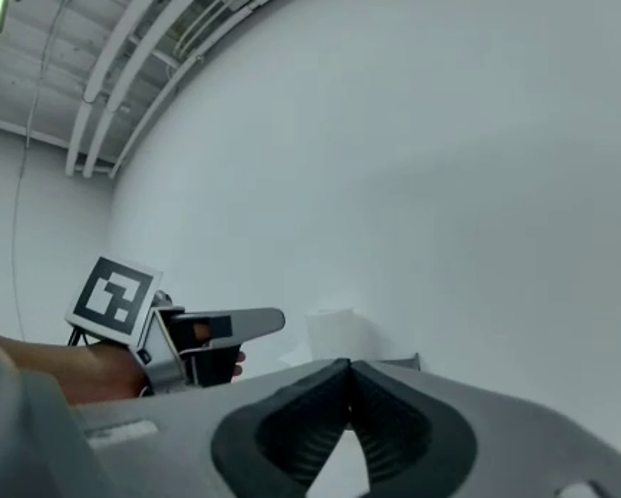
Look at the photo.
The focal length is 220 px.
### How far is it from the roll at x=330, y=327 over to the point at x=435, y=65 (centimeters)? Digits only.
54.8

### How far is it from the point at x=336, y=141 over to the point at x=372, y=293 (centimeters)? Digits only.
31.6

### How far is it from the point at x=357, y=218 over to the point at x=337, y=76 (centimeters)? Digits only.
37.9

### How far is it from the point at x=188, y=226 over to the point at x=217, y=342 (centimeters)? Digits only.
65.8

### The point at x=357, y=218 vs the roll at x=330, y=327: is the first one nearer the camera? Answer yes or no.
No.

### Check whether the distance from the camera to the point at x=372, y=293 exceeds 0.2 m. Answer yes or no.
Yes.

